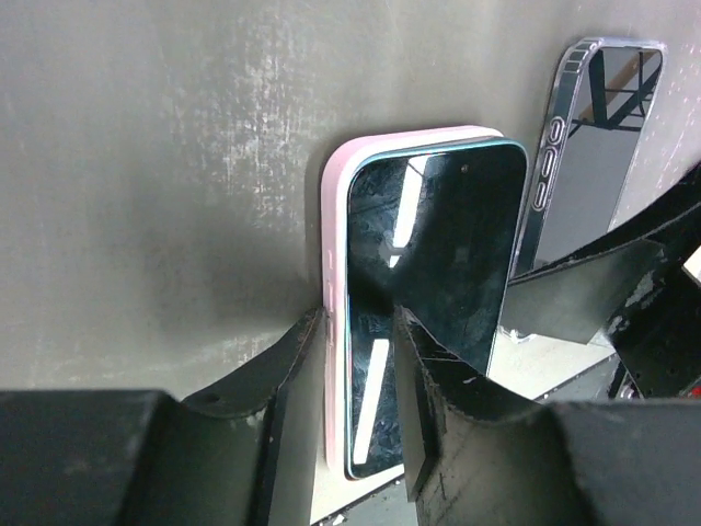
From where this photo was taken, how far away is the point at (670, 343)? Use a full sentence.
The estimated depth of the point at (670, 343) from the camera is 17.8 cm.

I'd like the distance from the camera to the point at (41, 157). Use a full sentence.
The camera sees the point at (41, 157) at a depth of 8.8 cm.

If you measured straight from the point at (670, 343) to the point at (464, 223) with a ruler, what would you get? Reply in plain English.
Straight-line distance, the point at (670, 343) to the point at (464, 223): 10.8 cm.

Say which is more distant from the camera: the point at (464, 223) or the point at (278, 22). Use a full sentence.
Comparing how far the point at (464, 223) and the point at (278, 22) are from the camera, the farther is the point at (464, 223).

